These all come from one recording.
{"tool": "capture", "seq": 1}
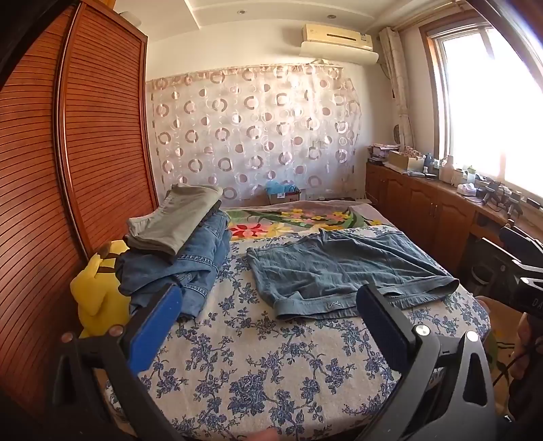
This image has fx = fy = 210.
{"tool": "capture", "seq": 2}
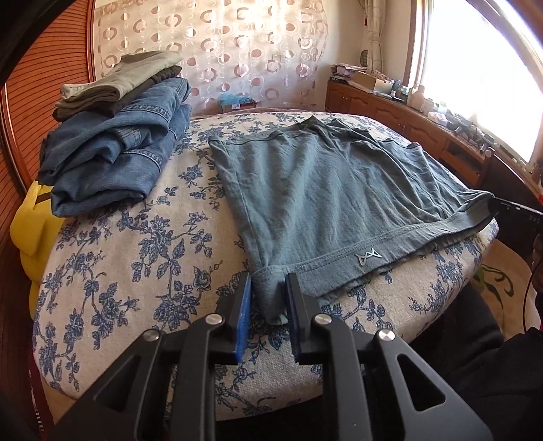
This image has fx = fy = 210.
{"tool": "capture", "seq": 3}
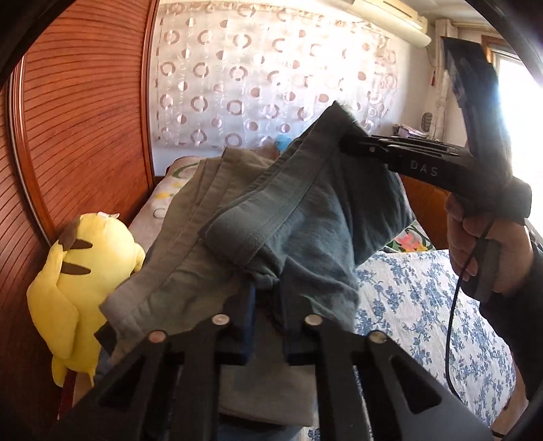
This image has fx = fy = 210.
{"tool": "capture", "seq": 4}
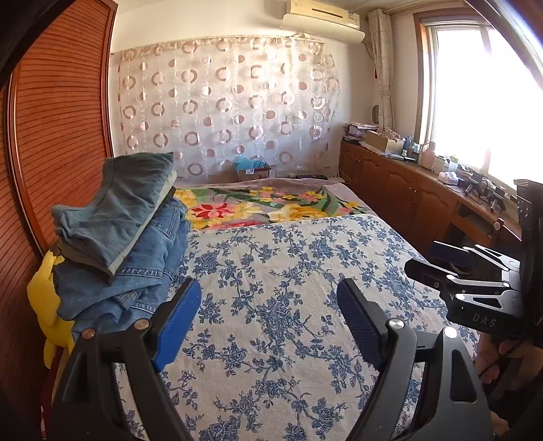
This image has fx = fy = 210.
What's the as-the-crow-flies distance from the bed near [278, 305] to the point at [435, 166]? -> 168.2 centimeters
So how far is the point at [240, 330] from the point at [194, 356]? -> 7.3 centimeters
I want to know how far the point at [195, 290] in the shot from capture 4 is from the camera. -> 10.8 centimeters
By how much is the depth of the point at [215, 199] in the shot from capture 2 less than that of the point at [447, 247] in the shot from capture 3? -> 92.7 centimeters
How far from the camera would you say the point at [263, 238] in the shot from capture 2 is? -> 15.5 centimeters
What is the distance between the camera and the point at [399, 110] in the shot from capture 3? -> 160.6 centimeters
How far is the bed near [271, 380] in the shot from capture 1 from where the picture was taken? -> 21.2 centimeters
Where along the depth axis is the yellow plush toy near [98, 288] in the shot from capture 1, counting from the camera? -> 45.6 centimeters
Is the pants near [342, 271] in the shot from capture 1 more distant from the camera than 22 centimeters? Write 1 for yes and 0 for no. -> 1
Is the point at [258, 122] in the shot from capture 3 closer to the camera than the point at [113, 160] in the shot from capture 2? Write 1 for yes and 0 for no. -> 0
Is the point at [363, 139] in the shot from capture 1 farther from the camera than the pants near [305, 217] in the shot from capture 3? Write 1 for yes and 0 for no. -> 1
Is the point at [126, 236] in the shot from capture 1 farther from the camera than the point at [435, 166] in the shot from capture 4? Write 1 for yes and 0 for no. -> 0
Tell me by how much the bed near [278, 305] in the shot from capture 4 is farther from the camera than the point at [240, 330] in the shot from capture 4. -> 3.8 centimeters
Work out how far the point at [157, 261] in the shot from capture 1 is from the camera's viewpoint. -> 29.8 centimeters
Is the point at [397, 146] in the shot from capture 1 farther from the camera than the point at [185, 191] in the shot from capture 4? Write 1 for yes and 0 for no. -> 1
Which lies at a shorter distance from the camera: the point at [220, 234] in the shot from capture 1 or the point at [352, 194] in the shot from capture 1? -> The point at [220, 234] in the shot from capture 1
